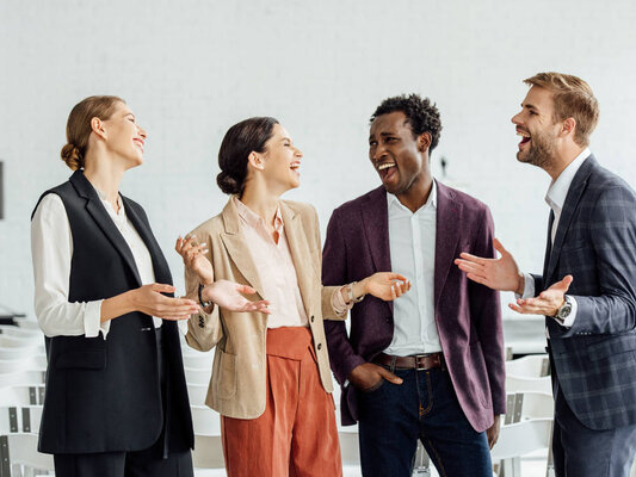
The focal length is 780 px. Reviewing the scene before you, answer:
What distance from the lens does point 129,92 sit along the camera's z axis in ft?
27.5

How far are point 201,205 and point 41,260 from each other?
21.6 ft

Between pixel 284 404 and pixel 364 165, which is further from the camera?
pixel 364 165

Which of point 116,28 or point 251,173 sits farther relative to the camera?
point 116,28

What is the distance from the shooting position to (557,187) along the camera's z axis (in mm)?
2165

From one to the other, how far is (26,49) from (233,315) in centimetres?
730

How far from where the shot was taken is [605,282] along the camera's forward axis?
1986 mm

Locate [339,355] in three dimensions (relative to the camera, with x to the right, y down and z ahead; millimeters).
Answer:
(64, 350, 2316)

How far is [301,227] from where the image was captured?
2.29 m

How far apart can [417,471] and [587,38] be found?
748cm

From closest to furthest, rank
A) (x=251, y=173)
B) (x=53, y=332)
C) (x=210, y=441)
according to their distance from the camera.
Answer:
(x=53, y=332) → (x=251, y=173) → (x=210, y=441)

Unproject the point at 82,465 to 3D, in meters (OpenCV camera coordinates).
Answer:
(-0.58, 0.56, 1.91)

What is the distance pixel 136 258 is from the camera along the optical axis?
6.86 feet

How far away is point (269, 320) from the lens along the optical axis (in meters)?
2.13

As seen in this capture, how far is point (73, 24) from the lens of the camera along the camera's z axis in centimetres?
836

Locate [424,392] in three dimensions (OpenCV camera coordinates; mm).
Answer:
(303, 441, 2222)

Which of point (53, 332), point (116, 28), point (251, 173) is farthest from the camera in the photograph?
point (116, 28)

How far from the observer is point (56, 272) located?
1.91 meters

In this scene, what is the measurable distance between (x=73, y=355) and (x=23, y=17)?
745 centimetres

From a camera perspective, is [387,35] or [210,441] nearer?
[210,441]

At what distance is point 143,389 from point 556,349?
1097 mm

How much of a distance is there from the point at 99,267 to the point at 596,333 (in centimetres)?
128

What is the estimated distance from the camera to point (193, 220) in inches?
332
